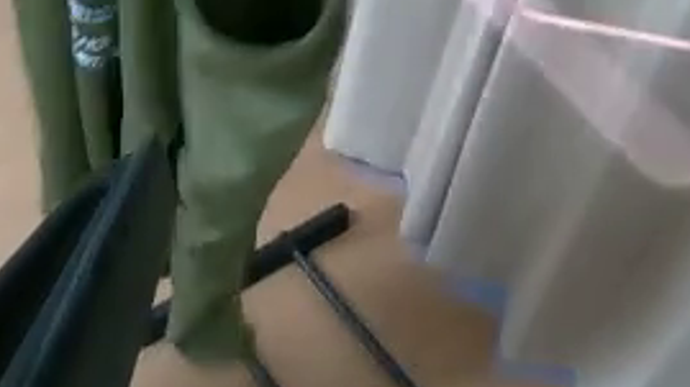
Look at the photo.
Say which is nearer to the lens: the spot at pixel (x=647, y=85) or the spot at pixel (x=478, y=190).
(A) the spot at pixel (x=478, y=190)
(B) the spot at pixel (x=647, y=85)
B

Say which is nearer to the lens: the spot at pixel (x=642, y=296) or the spot at pixel (x=663, y=134).
(A) the spot at pixel (x=663, y=134)
(B) the spot at pixel (x=642, y=296)
A

Say which is nearer to the lens: the spot at pixel (x=273, y=298) or the spot at pixel (x=678, y=252).
(A) the spot at pixel (x=678, y=252)
(B) the spot at pixel (x=273, y=298)
A

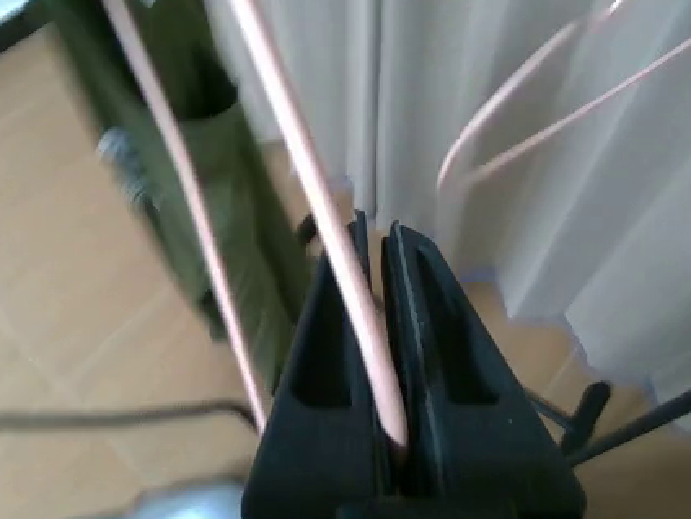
Say which is nearer to the lens: the spot at pixel (x=566, y=332) or the spot at pixel (x=352, y=88).
(A) the spot at pixel (x=566, y=332)
(B) the spot at pixel (x=352, y=88)
B

Say which is nearer to the lens: the spot at pixel (x=70, y=270) or the spot at pixel (x=36, y=488).
(A) the spot at pixel (x=70, y=270)
(B) the spot at pixel (x=36, y=488)
B

Say which is nearer to the lens: the spot at pixel (x=72, y=403) or the spot at pixel (x=448, y=119).
(A) the spot at pixel (x=72, y=403)
(B) the spot at pixel (x=448, y=119)
B

